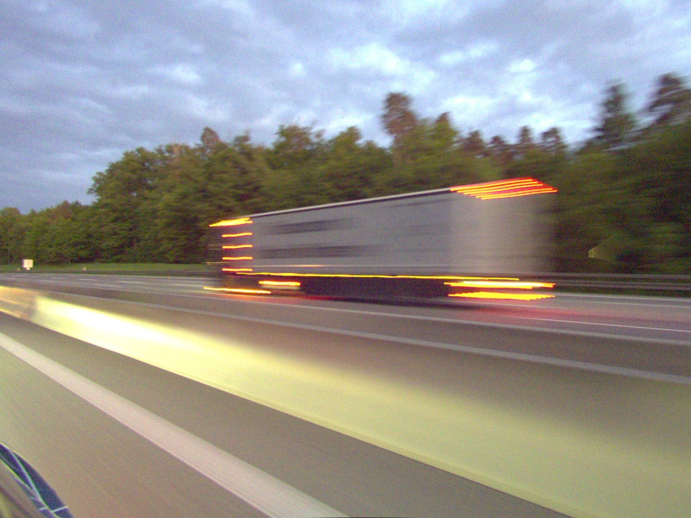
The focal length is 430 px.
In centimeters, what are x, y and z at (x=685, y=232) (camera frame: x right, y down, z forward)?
(2967, -225, 3626)

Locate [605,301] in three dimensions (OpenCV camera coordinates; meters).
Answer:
(11.30, 1.81, 18.23)

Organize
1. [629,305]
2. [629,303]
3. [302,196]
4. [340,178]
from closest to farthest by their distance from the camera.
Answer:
[629,305]
[629,303]
[340,178]
[302,196]

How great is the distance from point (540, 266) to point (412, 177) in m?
36.6

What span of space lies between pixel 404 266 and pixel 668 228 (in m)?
27.0

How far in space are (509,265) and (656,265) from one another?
2905 centimetres

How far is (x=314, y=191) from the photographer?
2272 inches

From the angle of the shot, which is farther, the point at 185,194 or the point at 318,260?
the point at 185,194

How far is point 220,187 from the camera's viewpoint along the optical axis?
61812 millimetres

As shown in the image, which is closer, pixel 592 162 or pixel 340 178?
pixel 592 162

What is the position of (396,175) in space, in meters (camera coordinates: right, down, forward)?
(7.03, -11.10, 58.69)

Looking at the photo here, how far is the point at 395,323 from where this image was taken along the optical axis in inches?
427

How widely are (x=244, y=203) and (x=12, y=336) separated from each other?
63.1 metres

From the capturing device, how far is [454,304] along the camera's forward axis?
16.2 meters

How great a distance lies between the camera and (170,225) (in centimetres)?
7413

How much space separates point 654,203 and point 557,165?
13.9 meters

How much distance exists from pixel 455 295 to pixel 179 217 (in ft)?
218

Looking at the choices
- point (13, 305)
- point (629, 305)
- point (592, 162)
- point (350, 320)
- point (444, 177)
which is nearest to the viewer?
point (350, 320)

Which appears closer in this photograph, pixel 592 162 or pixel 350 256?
pixel 350 256

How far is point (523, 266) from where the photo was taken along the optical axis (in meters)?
12.3

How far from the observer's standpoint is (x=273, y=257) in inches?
810

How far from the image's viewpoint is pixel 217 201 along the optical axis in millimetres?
62449

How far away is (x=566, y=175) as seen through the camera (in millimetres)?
39901
